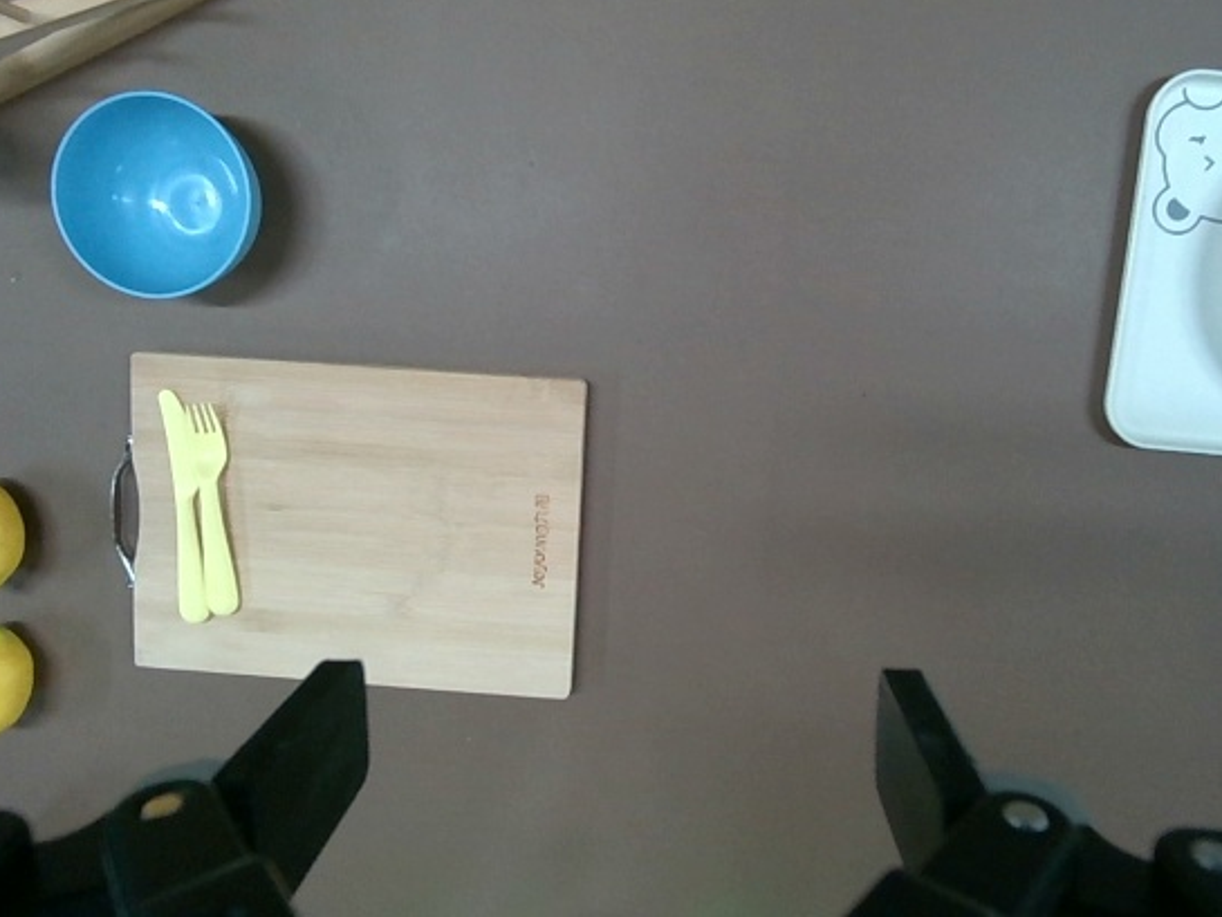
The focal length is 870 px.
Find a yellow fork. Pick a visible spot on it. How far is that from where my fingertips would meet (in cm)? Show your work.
Where the fingertips would meet: pixel (622, 716), depth ≈ 16.4 cm
Yellow fork: pixel (209, 445), depth ≈ 62.4 cm
Ahead = object depth - fingertip depth = 62.4 - 16.4 = 46.0 cm
Right of the fingertips ≈ -32.8 cm
Down from the fingertips ≈ -2.1 cm
Total distance = √(ahead² + right² + down²) = √(46.0² + (-32.8)² + (-2.1)²) = 56.5 cm
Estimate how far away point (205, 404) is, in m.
0.62
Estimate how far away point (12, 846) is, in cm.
9.7
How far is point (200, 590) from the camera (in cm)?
63.4
